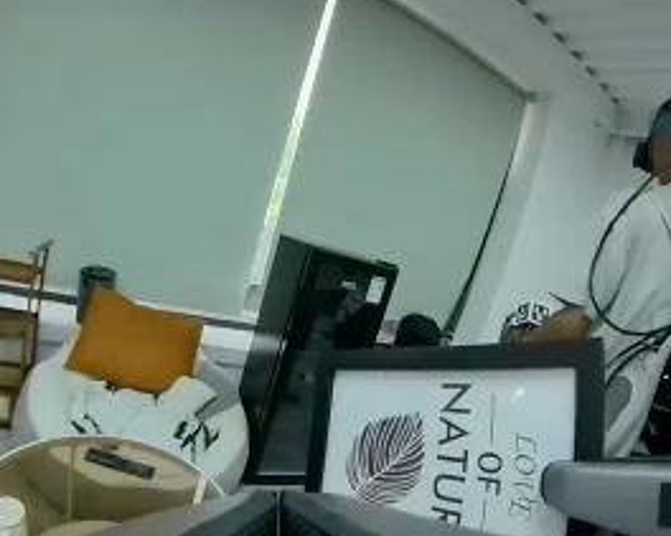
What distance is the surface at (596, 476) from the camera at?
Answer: 149 mm.
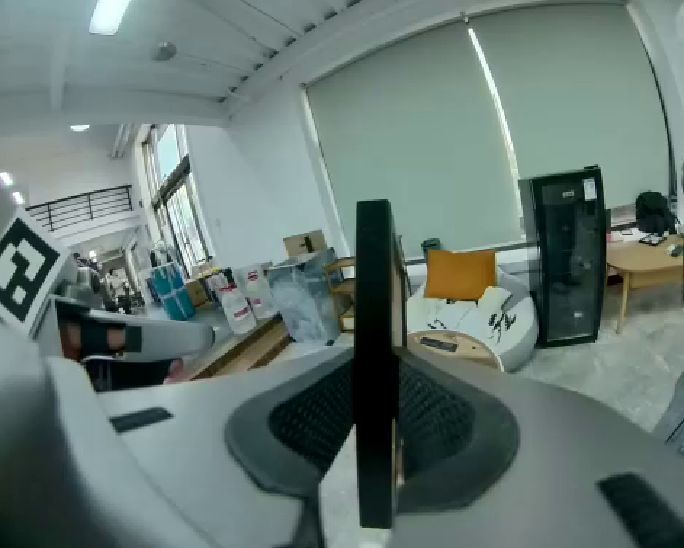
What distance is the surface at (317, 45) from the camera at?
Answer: 1421 mm.
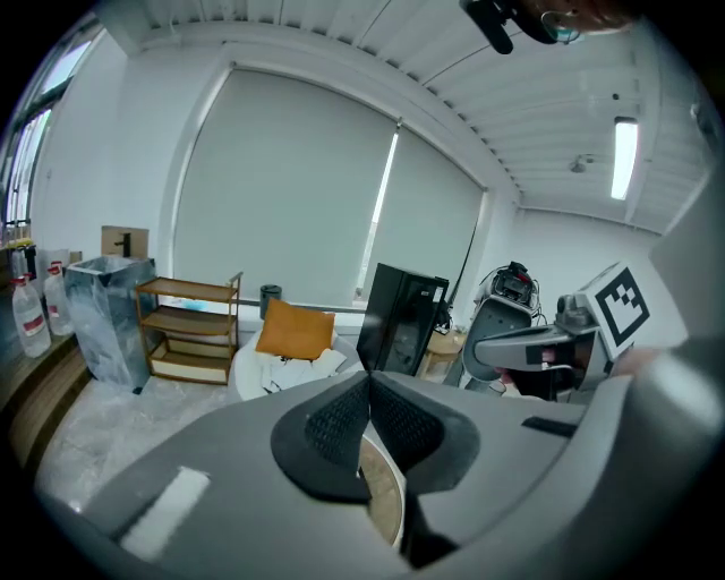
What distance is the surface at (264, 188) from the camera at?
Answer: 1141 mm.
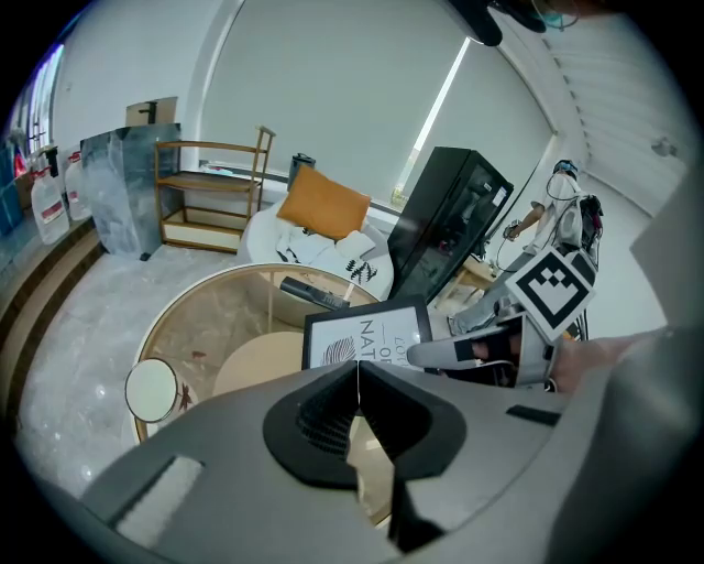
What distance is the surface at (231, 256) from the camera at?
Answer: 975 mm.
